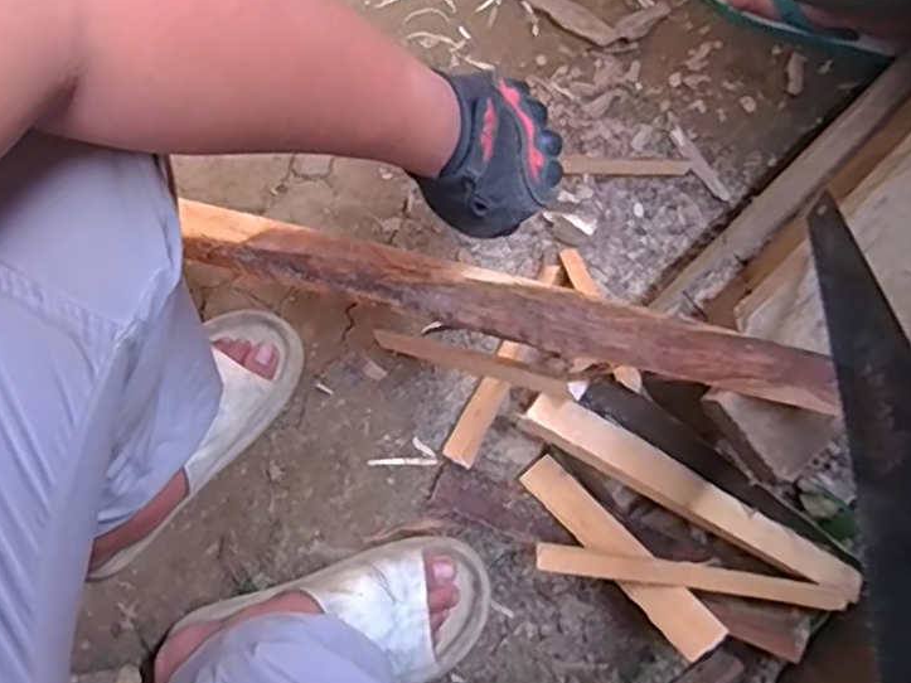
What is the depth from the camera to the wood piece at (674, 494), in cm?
65.0
